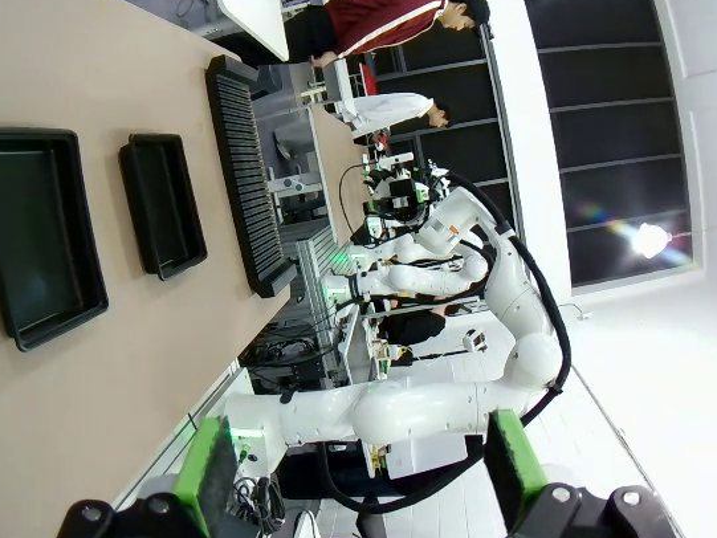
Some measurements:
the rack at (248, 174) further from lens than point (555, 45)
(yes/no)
no
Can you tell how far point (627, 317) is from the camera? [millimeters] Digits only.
4491
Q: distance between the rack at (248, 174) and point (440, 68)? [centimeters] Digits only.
453.1
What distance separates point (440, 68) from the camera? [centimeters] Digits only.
486.4
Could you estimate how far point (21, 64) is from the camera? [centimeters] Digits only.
39.9
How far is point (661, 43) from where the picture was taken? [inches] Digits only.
172.4
